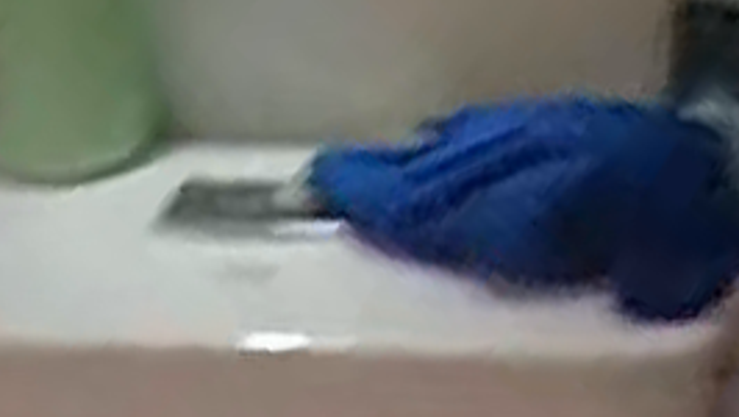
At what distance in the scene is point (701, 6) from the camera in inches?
31.77

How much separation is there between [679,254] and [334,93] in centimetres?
29.7

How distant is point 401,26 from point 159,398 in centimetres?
28.1

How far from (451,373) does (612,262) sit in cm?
7.8

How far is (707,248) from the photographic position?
0.69 m

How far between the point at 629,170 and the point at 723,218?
0.143 ft

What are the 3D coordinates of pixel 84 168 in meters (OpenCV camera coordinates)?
(-0.131, -0.019, 0.835)

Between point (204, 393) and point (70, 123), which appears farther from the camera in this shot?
point (70, 123)

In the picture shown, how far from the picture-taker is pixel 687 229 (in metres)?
0.69

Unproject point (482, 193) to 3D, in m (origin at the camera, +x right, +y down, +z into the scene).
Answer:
(0.044, -0.006, 0.700)

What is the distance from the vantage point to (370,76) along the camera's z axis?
92.8 centimetres

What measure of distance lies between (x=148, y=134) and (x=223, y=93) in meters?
0.16

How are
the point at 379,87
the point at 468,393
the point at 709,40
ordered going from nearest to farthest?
the point at 468,393 → the point at 709,40 → the point at 379,87

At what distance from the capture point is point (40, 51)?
2.655 feet

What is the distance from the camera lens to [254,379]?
68.7 cm

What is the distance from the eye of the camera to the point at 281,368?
0.68 meters

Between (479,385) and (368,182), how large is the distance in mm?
106

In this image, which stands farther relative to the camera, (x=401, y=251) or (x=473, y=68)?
(x=473, y=68)

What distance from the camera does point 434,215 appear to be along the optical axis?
0.71m

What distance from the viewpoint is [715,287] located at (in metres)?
0.69

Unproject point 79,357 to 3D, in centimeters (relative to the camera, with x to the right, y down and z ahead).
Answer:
(-11.0, 5.6, 69.6)

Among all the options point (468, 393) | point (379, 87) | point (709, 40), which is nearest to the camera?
point (468, 393)
